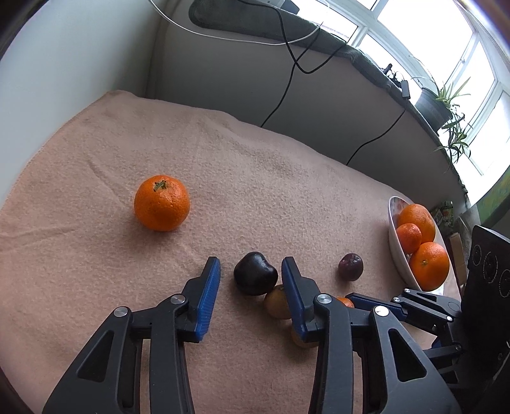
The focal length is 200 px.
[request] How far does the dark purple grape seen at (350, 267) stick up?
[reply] 0.7 inches
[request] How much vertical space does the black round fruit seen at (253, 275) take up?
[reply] 0.7 inches
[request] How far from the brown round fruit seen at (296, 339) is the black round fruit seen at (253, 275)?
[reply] 2.0 inches
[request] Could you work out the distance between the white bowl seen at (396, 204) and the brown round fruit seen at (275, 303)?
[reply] 10.1 inches
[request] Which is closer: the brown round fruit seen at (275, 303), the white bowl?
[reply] the brown round fruit
